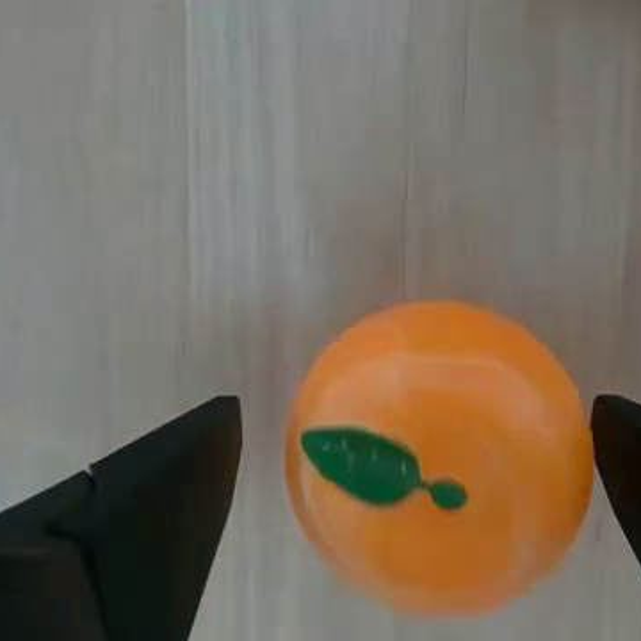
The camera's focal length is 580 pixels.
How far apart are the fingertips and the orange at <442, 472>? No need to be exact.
1 in
